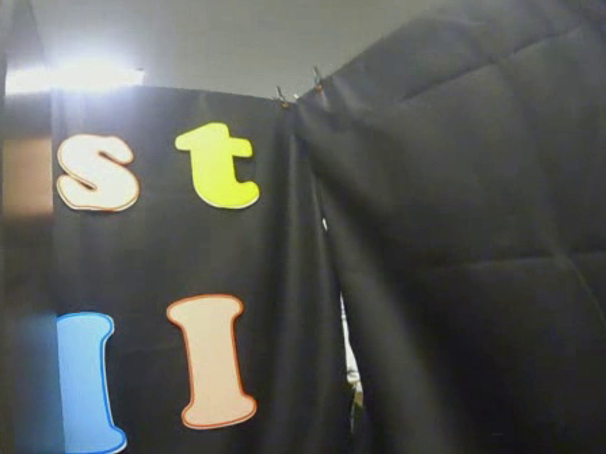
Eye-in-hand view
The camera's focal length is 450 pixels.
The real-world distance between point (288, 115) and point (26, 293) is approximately one hundred eleven centimetres.
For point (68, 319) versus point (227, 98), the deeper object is point (227, 98).
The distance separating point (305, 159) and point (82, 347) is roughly eighty-three centimetres.
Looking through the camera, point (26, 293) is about thirty-three centimetres away.
